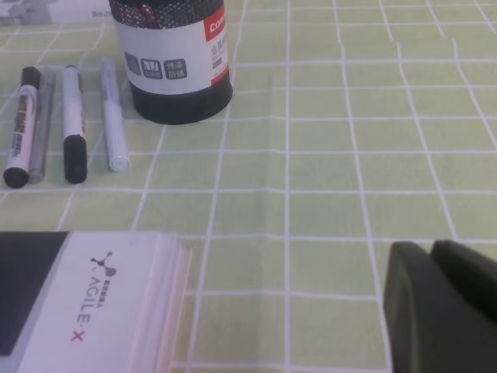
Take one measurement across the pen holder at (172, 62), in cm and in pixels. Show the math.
Actual span ≈ 7.5 cm
Edges: (125, 64), (228, 53)
Span in pixels = √((228 − 125)² + (64 − 53)²) = 104 px
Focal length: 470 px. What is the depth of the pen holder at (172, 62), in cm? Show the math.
Distance from the camera = focal length × actual span ÷ span in pixels = 470 × 7.5 ÷ 104 = 33.9 cm
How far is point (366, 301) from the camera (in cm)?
24.3
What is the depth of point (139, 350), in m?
0.221
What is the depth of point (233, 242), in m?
0.276
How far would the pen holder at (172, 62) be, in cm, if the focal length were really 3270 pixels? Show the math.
Distance from the camera = focal length × actual span ÷ span in pixels = 3270 × 7.5 ÷ 104 = 235.8 cm
